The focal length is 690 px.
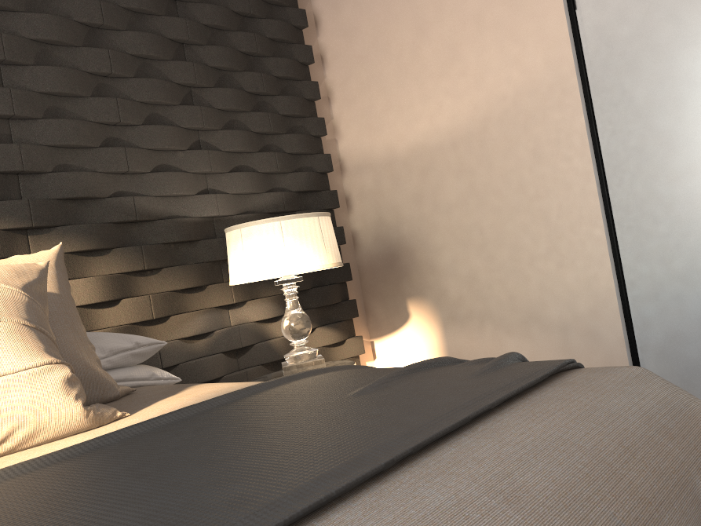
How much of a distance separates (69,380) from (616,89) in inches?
95.5

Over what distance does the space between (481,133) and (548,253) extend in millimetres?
669

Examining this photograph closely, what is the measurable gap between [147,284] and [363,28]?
181 centimetres

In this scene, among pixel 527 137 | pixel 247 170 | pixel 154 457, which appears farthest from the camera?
pixel 247 170

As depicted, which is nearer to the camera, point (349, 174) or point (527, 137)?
point (527, 137)

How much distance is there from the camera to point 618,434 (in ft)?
3.34

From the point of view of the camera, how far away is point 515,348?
330 cm

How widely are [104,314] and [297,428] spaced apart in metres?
1.87

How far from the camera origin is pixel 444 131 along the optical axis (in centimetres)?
344

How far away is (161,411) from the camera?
158 cm

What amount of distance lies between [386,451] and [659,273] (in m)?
2.33

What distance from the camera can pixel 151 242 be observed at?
293 centimetres

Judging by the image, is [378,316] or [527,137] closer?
[527,137]

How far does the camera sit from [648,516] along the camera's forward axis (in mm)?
875

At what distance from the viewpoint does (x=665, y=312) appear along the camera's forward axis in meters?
2.84

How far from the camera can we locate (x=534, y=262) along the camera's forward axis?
3.18m

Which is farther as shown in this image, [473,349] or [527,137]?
[473,349]

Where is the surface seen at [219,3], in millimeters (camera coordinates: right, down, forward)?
(-622, -1245, 3370)

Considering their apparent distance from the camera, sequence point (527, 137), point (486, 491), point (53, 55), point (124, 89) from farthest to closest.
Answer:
1. point (527, 137)
2. point (124, 89)
3. point (53, 55)
4. point (486, 491)

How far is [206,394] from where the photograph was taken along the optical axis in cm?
172

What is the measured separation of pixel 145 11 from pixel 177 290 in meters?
1.20

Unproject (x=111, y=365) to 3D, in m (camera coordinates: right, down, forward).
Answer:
(-0.73, 0.31, 2.22)

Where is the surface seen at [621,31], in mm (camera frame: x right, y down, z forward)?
(1163, -999, 2835)
